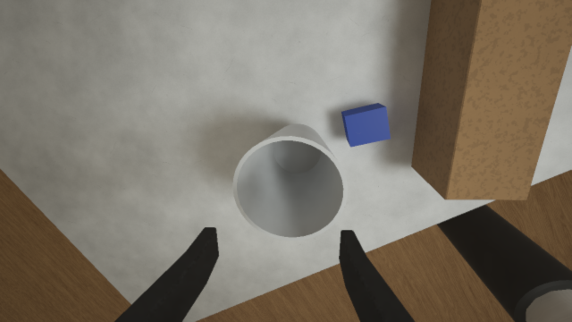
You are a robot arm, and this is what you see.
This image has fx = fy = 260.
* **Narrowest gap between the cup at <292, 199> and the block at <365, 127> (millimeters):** 21 mm
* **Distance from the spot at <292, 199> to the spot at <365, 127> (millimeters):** 96 mm
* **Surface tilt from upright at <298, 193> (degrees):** 7°
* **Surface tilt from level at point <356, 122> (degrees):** 0°
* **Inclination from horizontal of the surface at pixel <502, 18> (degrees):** 0°
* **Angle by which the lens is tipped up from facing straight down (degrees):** 20°
